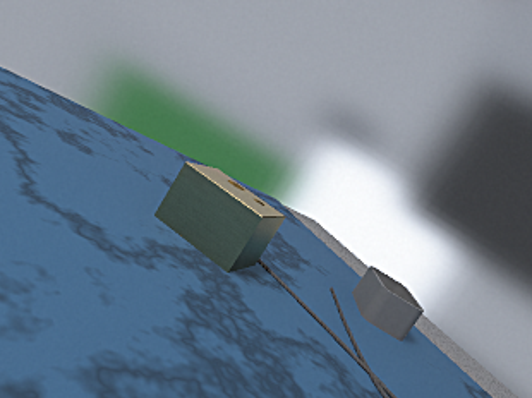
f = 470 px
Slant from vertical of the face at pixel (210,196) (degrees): 0
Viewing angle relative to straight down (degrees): 81
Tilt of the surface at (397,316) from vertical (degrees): 0
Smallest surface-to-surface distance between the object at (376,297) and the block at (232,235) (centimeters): 12
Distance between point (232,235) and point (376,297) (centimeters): 16
